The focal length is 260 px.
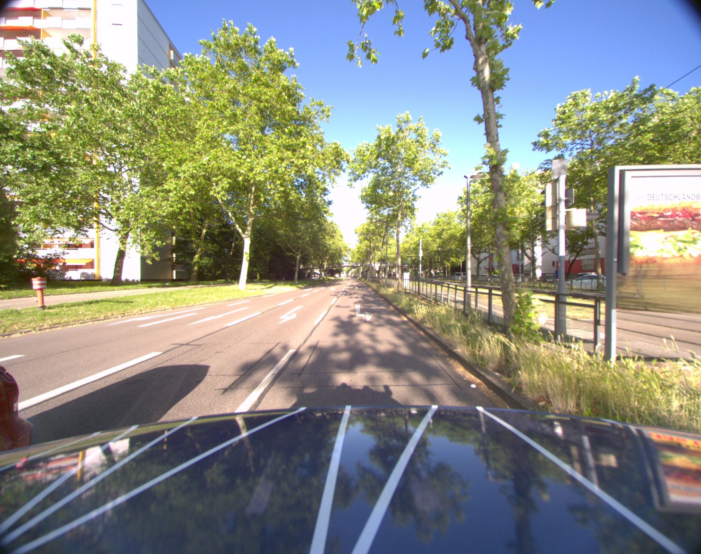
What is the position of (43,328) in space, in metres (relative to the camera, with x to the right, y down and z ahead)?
(-10.03, 1.69, 8.20)

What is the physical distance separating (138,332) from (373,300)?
1158cm

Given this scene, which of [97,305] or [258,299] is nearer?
[97,305]

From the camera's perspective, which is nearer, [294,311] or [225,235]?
[294,311]

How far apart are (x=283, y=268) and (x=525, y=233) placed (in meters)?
57.4

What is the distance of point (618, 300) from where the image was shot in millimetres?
3237

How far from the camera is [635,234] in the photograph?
3.26m

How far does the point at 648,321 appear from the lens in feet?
10.5

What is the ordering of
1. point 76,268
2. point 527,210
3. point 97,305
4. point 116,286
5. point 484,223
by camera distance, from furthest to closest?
point 76,268 → point 484,223 → point 116,286 → point 97,305 → point 527,210

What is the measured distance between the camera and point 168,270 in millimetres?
40650

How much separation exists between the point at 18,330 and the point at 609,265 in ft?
47.0

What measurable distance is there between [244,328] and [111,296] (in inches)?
482

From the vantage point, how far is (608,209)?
3.35m

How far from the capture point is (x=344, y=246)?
63418 millimetres

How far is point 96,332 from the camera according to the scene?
8338mm

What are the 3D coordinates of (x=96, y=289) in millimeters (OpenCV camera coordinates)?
(-17811, 873, 17643)

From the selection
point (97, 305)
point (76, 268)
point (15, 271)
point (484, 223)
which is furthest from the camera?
point (76, 268)

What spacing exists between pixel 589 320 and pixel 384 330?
189 inches

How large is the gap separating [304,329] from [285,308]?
5.90 metres

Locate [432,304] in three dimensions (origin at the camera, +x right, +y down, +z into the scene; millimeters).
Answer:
(3385, 1141, 10700)

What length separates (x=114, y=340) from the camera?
7.27 meters

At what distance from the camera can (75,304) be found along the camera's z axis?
38.0ft

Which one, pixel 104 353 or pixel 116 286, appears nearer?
pixel 104 353
